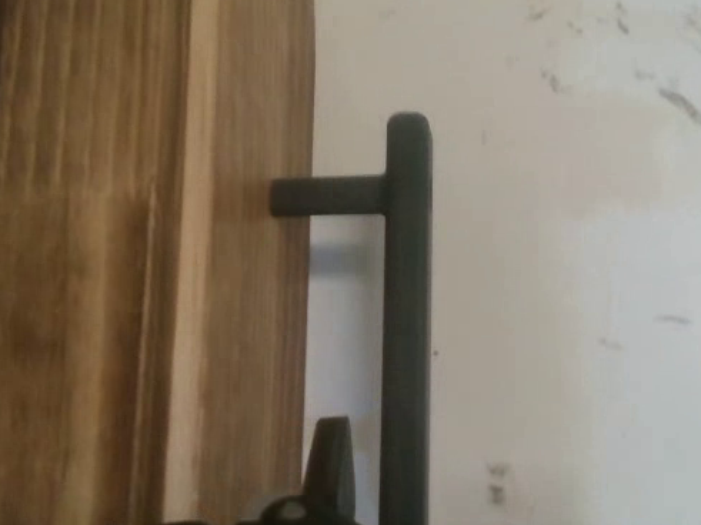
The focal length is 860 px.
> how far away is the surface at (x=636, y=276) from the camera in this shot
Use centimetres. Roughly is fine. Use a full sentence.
The surface at (x=636, y=276) lies at roughly 33 centimetres from the camera.
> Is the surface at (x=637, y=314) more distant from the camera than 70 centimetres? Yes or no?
No.
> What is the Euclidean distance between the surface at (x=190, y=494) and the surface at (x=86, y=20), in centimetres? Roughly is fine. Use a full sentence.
The vector from the surface at (x=190, y=494) to the surface at (x=86, y=20) has a length of 13 centimetres.
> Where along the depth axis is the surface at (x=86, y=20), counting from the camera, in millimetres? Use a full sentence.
The distance from the camera to the surface at (x=86, y=20) is 245 millimetres.
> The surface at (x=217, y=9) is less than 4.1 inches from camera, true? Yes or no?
No.
